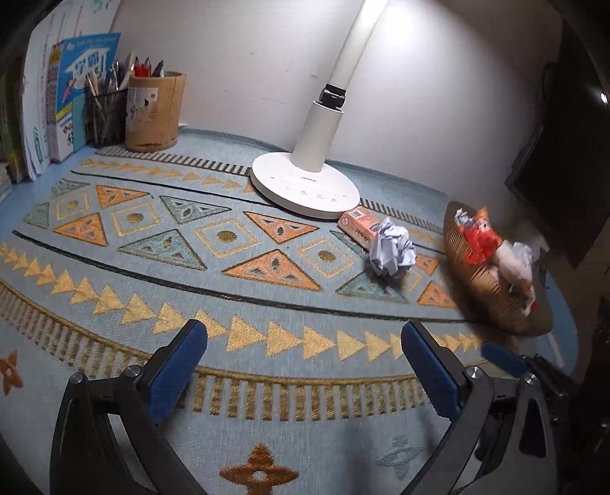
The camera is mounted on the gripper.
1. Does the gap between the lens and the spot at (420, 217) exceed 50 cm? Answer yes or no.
No
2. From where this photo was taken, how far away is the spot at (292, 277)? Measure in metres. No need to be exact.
0.20 m
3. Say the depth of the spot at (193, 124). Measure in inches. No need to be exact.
13 in
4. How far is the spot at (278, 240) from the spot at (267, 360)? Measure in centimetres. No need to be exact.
12 cm
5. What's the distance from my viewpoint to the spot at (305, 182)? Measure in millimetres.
302 mm
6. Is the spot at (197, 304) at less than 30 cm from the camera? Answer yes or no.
Yes
